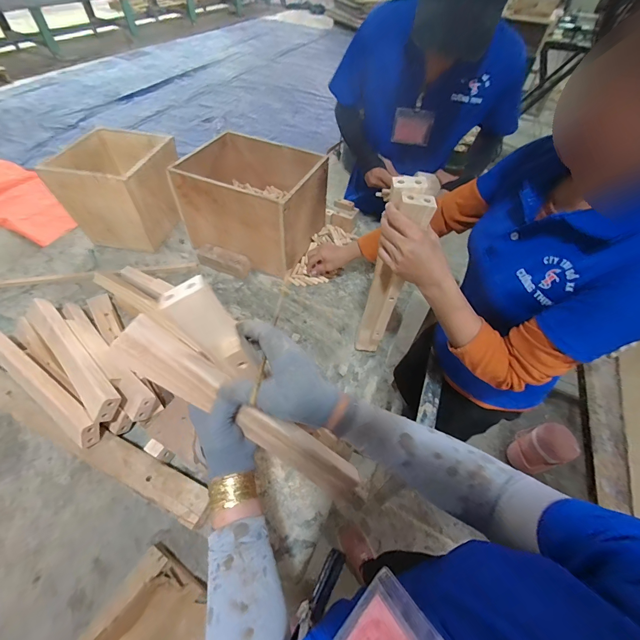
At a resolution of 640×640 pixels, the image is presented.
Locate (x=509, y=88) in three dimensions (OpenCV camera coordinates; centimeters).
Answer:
(47.1, -57.6, 78.5)

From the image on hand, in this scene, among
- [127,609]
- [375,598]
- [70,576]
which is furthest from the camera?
[70,576]

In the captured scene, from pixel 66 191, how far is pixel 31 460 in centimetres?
114.0

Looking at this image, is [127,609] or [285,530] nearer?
[285,530]

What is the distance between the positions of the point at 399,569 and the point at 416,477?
983 millimetres

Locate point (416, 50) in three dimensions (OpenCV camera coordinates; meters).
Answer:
(0.213, -0.594, 0.693)

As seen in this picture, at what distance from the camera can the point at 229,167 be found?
988 mm

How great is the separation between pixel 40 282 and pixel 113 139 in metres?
0.46

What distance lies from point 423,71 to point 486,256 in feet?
1.66

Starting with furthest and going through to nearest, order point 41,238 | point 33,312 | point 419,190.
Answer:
point 41,238 → point 33,312 → point 419,190

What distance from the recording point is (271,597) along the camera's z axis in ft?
1.04

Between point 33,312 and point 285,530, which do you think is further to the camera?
point 33,312

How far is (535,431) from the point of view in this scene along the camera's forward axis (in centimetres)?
123.9

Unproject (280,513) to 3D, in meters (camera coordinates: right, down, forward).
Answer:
(-0.069, 0.334, 0.544)

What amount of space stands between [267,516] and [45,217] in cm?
266.2

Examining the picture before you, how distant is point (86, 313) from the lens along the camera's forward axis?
0.76m

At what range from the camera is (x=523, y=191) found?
473 mm

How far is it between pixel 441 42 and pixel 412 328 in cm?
133.1

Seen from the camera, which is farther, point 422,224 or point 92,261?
point 92,261

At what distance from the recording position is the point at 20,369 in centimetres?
60.7

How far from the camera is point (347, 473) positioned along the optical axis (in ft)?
1.51

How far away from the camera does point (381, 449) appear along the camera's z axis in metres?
0.34

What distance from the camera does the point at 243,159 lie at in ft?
3.14
